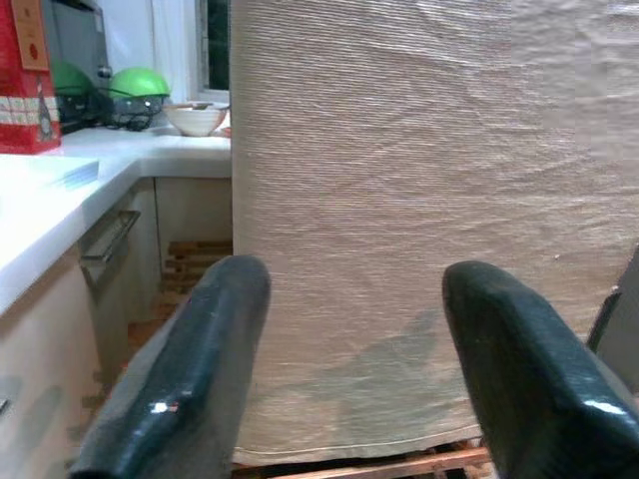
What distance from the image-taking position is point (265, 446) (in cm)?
32.0

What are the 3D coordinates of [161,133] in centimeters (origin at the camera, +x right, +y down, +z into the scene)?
(-35.8, -23.4, 90.0)

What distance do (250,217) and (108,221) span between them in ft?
1.294

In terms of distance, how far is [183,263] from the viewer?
0.708m

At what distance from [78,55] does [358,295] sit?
0.886m

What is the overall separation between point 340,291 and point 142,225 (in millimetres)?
537

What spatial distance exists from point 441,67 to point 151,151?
2.097ft

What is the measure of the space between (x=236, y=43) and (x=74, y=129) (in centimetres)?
79.8

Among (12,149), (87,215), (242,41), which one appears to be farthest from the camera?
(12,149)

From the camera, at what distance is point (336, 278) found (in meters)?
0.278

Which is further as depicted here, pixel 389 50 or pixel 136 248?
pixel 136 248

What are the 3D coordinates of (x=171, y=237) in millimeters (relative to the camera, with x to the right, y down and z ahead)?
(-287, -3, 770)

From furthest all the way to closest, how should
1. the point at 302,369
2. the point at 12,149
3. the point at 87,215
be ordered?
the point at 12,149
the point at 87,215
the point at 302,369

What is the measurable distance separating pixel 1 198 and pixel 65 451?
0.277 m

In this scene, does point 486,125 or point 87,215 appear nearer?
point 486,125

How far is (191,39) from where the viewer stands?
95.1 cm

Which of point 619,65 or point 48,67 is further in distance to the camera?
point 48,67

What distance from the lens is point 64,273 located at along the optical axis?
17.30 inches

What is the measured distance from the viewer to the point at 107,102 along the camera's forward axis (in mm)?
921

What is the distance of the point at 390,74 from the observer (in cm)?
23.3

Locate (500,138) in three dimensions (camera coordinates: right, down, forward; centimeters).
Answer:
(11.5, -6.5, 26.0)

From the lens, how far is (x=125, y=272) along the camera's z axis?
0.639 meters

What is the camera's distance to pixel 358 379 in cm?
31.5
